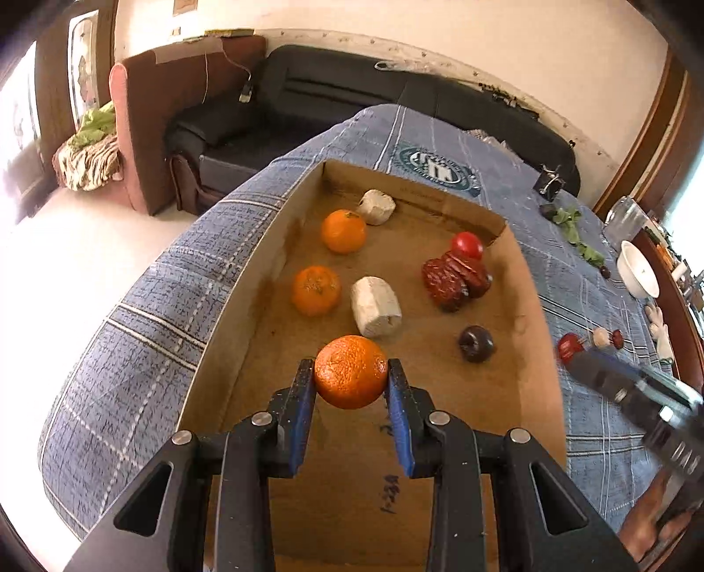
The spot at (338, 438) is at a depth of 13.0 centimeters.
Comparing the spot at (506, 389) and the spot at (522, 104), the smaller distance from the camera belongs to the spot at (506, 389).
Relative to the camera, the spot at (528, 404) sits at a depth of 15.6 centimeters.
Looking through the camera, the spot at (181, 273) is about 16.6 centimeters away.
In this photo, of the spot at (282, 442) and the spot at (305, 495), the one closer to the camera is the spot at (282, 442).
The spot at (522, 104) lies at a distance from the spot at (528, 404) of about 161.1 centimeters.
